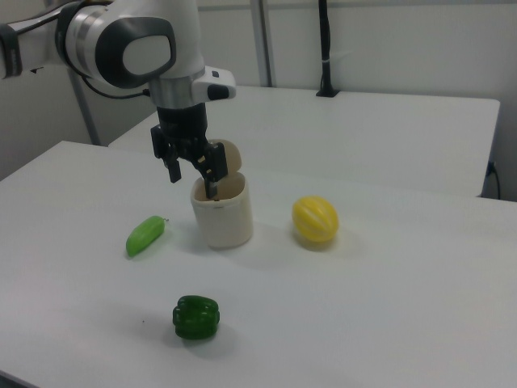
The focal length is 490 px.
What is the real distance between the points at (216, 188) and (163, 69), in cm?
23.1
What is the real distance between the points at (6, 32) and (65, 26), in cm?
7.1
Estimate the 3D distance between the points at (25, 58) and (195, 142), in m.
0.261
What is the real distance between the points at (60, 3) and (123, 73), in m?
0.156
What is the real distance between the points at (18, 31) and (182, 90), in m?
0.218
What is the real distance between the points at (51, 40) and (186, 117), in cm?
20.7
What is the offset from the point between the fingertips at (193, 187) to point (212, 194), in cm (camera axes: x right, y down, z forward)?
3.7, 1.1, -3.7
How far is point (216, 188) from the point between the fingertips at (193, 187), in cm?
5.8
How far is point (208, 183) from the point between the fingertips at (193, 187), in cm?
5.8
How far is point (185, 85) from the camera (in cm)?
70.1
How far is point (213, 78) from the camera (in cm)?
72.2
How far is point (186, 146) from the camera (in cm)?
78.3
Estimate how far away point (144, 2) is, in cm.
61.8
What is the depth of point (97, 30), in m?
0.596
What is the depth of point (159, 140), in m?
0.831
